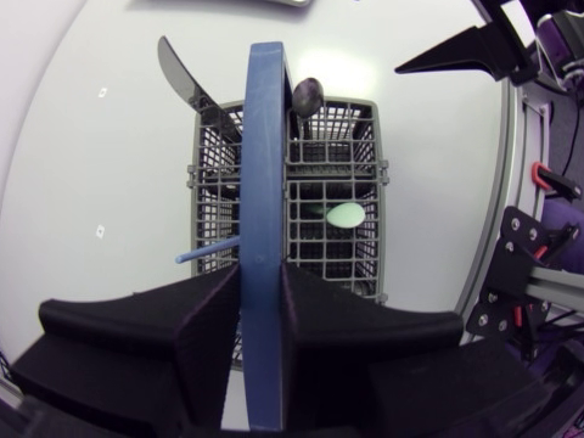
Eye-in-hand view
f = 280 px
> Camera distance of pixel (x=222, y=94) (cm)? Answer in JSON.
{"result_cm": 33.1}
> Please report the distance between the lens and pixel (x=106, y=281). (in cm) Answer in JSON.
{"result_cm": 34.3}
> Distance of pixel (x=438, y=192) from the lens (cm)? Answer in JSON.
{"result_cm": 31.0}
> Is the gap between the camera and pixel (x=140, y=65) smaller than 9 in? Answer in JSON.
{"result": false}
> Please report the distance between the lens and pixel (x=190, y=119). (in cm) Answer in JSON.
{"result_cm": 33.4}
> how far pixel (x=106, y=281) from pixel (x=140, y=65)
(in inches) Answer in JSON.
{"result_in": 13.7}
